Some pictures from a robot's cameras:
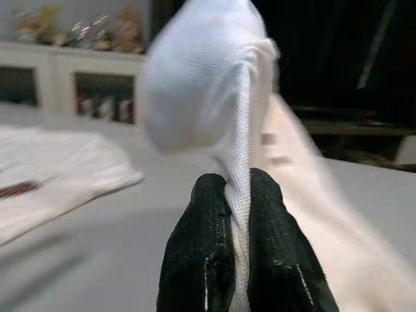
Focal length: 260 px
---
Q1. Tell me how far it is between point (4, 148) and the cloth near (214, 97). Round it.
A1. about 55 cm

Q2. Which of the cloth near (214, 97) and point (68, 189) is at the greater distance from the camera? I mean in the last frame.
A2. point (68, 189)

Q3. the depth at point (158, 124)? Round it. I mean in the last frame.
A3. about 15 cm

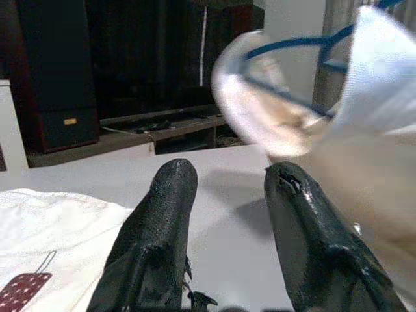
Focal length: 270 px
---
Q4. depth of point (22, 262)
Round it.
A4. about 27 cm

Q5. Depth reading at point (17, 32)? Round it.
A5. about 92 cm

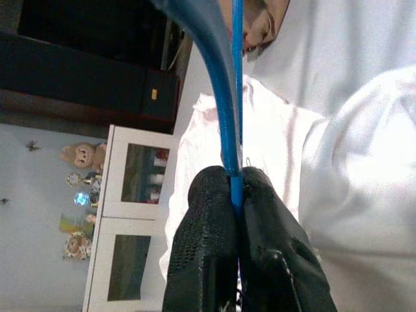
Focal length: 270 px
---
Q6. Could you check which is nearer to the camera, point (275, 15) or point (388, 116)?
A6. point (388, 116)

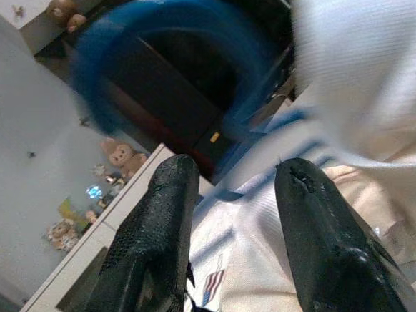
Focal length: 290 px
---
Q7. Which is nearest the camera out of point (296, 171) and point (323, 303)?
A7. point (323, 303)

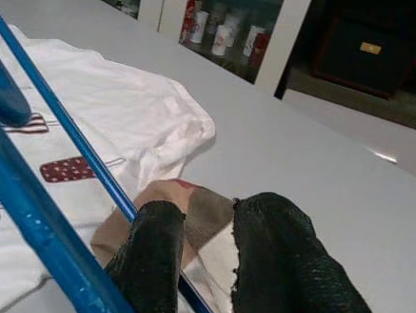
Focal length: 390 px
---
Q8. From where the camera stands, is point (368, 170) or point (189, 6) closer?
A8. point (368, 170)

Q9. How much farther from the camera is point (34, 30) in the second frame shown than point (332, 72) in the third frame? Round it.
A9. 75 cm

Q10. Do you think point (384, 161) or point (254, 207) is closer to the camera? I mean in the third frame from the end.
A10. point (254, 207)

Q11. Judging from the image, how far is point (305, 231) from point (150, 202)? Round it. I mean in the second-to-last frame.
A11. about 4 cm

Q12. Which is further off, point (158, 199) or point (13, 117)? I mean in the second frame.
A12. point (13, 117)

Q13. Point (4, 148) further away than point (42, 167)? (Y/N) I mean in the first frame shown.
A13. Y

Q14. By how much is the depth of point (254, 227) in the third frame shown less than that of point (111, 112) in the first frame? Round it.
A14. 115 cm

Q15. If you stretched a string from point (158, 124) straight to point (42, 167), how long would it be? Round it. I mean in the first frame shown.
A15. about 37 cm

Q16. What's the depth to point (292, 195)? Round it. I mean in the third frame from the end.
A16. about 19 cm

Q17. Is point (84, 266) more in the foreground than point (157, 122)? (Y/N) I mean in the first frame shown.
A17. N

